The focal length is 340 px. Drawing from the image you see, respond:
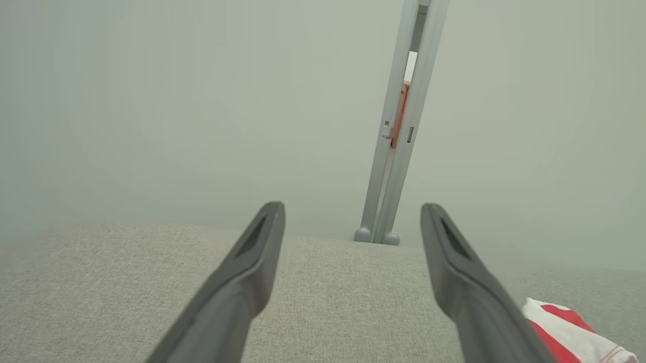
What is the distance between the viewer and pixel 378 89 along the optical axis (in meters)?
0.715

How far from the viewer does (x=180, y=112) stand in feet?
2.347

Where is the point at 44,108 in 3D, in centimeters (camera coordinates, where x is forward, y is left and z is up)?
(70.0, 56.3, 14.8)

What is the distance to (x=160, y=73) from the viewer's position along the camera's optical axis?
69.0cm

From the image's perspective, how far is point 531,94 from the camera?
71.4 centimetres

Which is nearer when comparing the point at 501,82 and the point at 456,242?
the point at 456,242

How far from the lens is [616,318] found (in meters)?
0.381

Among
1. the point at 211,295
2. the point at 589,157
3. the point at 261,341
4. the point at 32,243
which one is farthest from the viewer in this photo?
the point at 589,157

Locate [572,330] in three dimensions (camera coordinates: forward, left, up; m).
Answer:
(0.245, -0.194, -0.116)

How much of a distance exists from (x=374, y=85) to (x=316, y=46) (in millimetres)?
141

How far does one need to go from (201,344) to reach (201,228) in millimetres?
442

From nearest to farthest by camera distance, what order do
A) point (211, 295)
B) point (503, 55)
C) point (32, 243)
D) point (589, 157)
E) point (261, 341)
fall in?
point (211, 295)
point (261, 341)
point (32, 243)
point (503, 55)
point (589, 157)

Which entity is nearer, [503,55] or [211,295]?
[211,295]

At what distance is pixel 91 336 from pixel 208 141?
51.2 cm

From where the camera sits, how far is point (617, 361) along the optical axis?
0.207 metres

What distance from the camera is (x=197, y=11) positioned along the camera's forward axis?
656mm

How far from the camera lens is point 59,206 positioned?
2.525ft

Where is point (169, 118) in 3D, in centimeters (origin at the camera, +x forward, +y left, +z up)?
(71.8, 31.5, 13.1)

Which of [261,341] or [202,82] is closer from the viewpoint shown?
[261,341]

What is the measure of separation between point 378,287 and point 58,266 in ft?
1.129

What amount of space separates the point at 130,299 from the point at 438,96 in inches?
25.56

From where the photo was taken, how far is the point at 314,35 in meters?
0.677

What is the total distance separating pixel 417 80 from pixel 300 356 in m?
0.597
